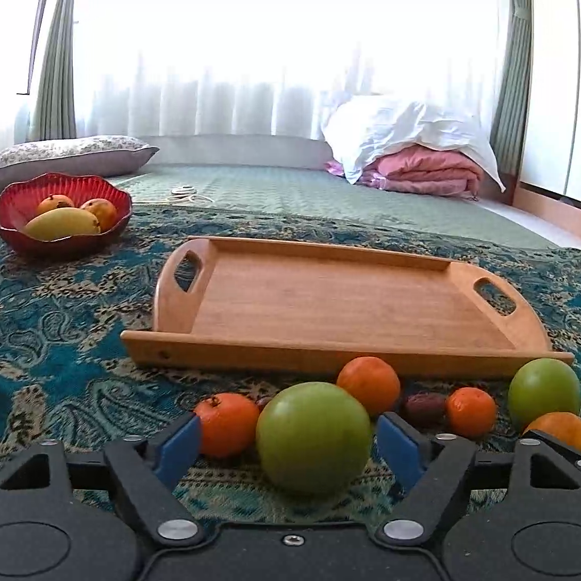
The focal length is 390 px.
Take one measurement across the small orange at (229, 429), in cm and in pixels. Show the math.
Actual span: about 3.4 cm
Opposite edges: (224, 392), (234, 455)
Span in the image = sqrt((234 - 224)^2 + (455 - 392)^2) = 64 px
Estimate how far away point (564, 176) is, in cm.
120.2
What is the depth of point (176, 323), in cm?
28.6
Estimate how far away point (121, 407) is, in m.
0.217
